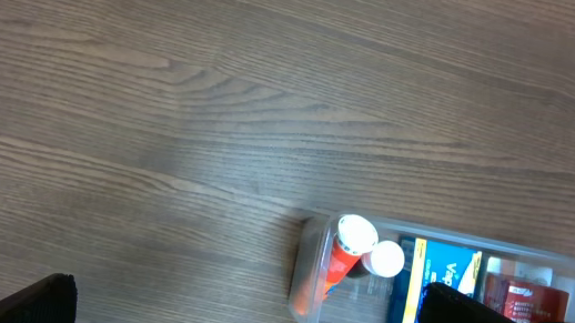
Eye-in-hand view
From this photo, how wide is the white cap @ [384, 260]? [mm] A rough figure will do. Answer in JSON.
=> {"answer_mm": 32}
